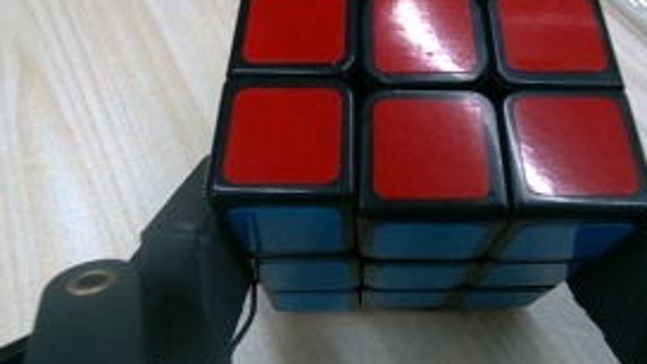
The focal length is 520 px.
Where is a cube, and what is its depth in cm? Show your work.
Position in the image: (431, 215)
Edges: (362, 174), (503, 174)
Size in pixels = 503 - 362 = 141 px
Actual size ~ 1.8 cm
Distance = focal length * actual size / size in pixels = 520 * 1.8 / 141 = 6.6 cm
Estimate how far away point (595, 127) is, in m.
0.069
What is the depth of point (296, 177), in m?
0.064
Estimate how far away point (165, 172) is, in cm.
13.3
